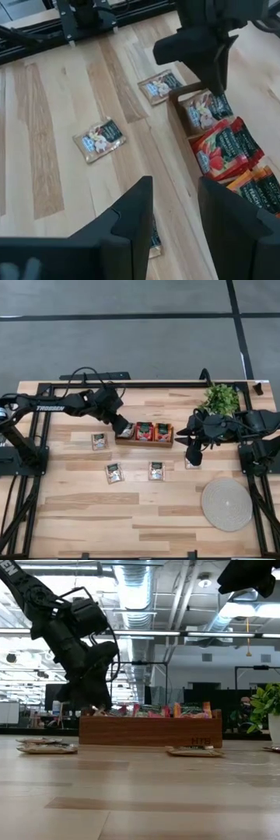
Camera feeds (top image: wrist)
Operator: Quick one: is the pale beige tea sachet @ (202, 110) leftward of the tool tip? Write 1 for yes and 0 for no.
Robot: 0
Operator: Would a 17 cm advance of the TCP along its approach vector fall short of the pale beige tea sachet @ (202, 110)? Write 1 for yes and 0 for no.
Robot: 1
